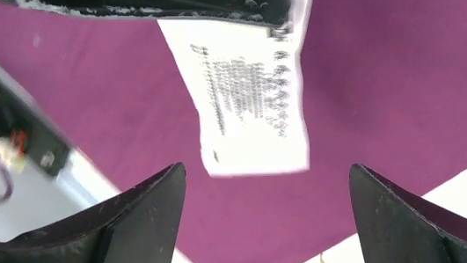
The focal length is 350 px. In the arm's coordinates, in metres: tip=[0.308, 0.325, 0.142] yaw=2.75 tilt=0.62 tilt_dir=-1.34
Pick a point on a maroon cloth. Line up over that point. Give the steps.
Maroon cloth: at (424, 52)
Going straight down, the gripper lands at: (333, 94)
Offset right in the picture ≈ 0.058 m
Offset up in the picture ≈ 0.035 m
Picture right, in the arm's axes = (cos(yaw), sin(yaw)) = (cos(2.75), sin(2.75)) = (-0.924, 0.382)
Picture up, in the arm's axes = (-sin(yaw), cos(yaw)) = (-0.382, -0.924)
Move = offset right * picture right + offset up * picture up = 0.058 * (-0.924, 0.382) + 0.035 * (-0.382, -0.924) = (-0.067, -0.010) m
Goal = tip + move = (0.308, 0.325) + (-0.067, -0.010) = (0.241, 0.315) m
Distance to move = sqrt((-0.067)^2 + (-0.010)^2) = 0.068 m
Lined up before moving (within 0.02 m)? 0.068 >= 0.02, so no
